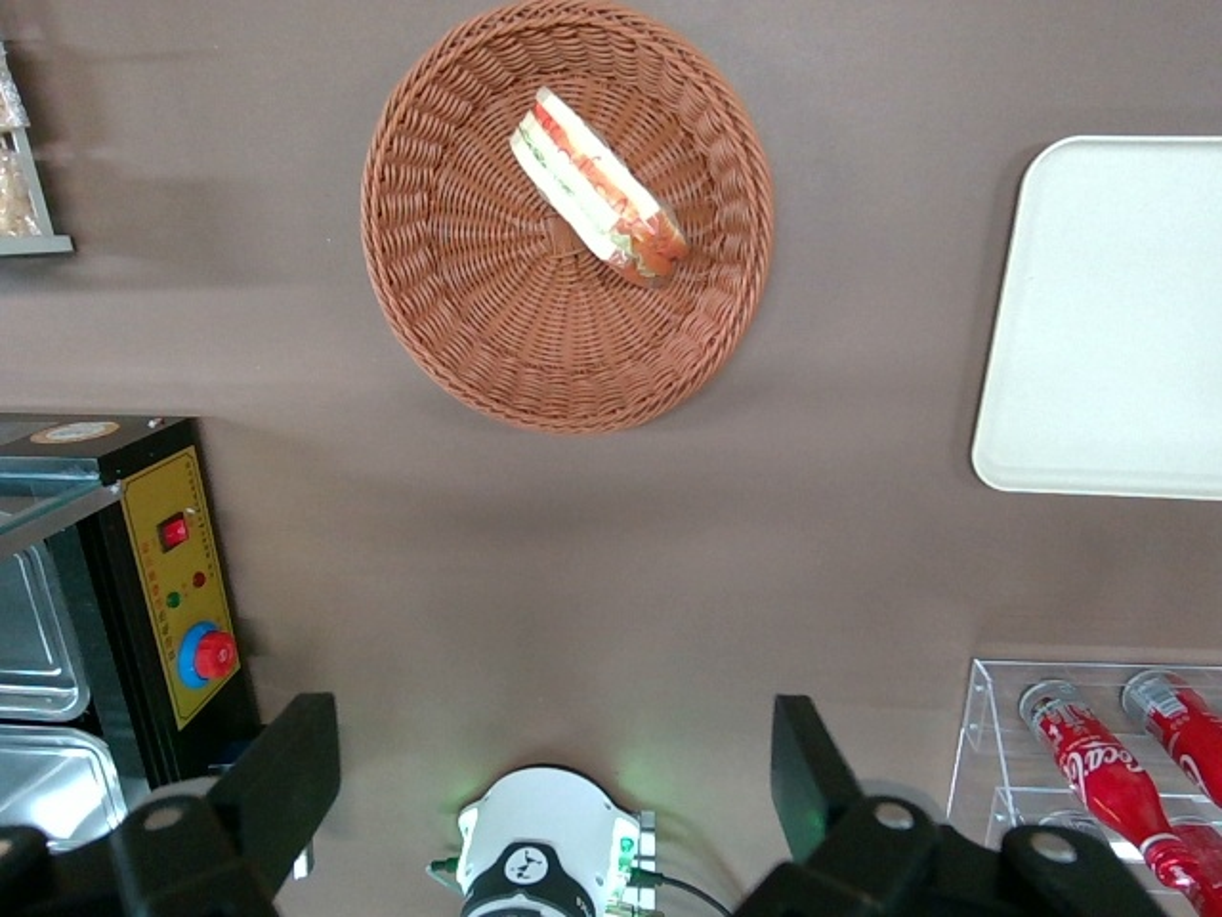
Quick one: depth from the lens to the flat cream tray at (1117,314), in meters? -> 0.554 m.
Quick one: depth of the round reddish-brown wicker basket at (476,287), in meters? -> 0.581 m.
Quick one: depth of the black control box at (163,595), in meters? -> 0.612 m.
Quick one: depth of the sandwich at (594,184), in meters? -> 0.462 m.
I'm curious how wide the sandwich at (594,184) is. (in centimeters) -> 4.9 cm.
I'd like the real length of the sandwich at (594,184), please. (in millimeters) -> 141 mm.
